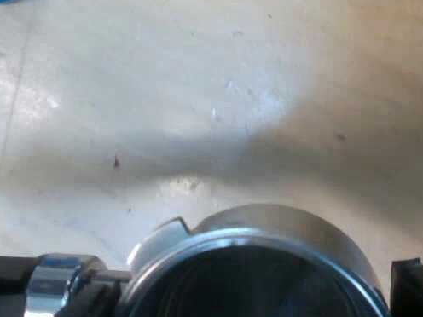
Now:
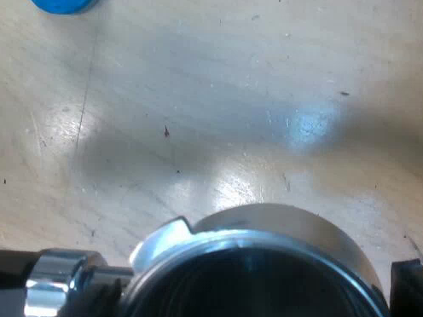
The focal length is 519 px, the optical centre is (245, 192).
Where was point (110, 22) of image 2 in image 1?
[48, 19]
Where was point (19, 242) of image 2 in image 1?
out of view
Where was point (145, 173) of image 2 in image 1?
[87, 209]
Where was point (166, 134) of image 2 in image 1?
[116, 165]
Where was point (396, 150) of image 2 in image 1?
[395, 209]
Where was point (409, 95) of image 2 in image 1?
[417, 147]
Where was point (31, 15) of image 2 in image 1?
out of view
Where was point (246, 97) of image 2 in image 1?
[219, 130]
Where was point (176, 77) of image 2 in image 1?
[131, 96]
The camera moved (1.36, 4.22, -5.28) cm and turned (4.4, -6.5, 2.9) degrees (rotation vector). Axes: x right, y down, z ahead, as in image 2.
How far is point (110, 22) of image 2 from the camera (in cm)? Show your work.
In image 1: (48, 19)
Lens distortion: small
With the camera's turn undone = (48, 19) rotated by (-4.4, 6.5, -2.9) degrees = (109, 76)
Disparity in y = 76 - 22 = 54 px
Pixels from centre = 76 - 192 = -116 px
Depth = (focal length * move down - pixels from centre * move ahead) / disparity = (519 * 4.22 - (-116) * (-5.28)) / 54 = (2190.18 - 612.48) / 54 = 1577.7 / 54 = 29.2 cm
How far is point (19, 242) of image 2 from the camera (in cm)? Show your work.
In image 1: out of view, so can't triangulate
Estimated depth ≈ 34.1 cm
